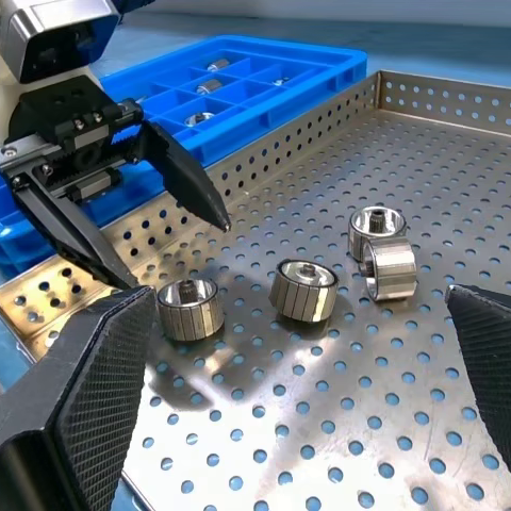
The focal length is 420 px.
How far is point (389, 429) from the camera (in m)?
0.186
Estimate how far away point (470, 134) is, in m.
0.379
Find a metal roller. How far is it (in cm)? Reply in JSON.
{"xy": [305, 286], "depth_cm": 21.3}
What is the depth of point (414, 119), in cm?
41.6
